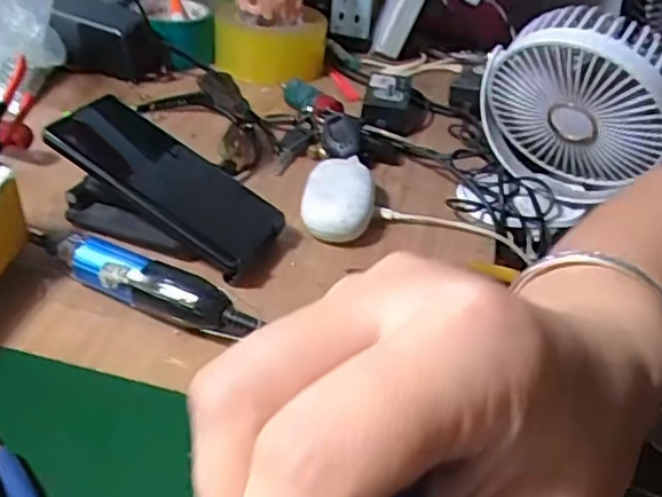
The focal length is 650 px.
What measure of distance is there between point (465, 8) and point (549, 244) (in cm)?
41.4

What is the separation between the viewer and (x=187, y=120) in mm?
646

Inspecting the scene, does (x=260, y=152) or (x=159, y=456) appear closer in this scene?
(x=159, y=456)

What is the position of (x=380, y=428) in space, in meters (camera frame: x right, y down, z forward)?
(0.007, 0.027, 0.096)

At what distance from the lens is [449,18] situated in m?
0.861

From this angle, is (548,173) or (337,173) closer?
(337,173)

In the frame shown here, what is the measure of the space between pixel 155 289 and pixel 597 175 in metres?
0.376

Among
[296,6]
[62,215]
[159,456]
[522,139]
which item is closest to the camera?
[159,456]

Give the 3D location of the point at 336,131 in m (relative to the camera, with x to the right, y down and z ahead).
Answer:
(0.005, -0.107, 0.594)

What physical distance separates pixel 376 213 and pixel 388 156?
4.34 inches

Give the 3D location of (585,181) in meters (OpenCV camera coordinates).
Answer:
(0.220, -0.058, 0.563)

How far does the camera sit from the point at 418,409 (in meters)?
0.098

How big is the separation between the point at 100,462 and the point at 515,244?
1.147 feet

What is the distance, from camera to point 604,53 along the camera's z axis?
1.465 feet

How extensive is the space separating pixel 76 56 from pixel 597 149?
53.5 cm

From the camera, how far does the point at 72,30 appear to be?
2.227 feet

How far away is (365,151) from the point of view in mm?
608

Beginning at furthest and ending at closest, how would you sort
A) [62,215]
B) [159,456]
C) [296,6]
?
[296,6] > [62,215] > [159,456]

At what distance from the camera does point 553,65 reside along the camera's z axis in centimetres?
48.9

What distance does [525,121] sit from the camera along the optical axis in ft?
1.813

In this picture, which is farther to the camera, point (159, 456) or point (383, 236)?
point (383, 236)

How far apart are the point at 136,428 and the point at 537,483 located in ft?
0.853

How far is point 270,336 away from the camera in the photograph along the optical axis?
11.6 centimetres
